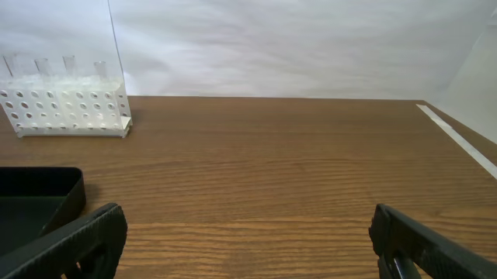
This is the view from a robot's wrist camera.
[request] how much do we shift the wrist sideways to center the fingers on the white perforated rack located at (66, 107)
[a] 12.5 in to the left [b] 12.5 in to the right
[reply] [a] 12.5 in to the left
[request] Determine the left-right offset of the black tray located at (42, 191) from the fingertips.
[a] 10.4 in to the right [b] 10.4 in to the left
[reply] [b] 10.4 in to the left
[request] Measured only along the gripper's pointing direction, how far away from the fingertips is the white perforated rack located at (66, 107)?
[a] 6.7 in [b] 4.0 in [c] 11.3 in [d] 18.8 in
[reply] [c] 11.3 in
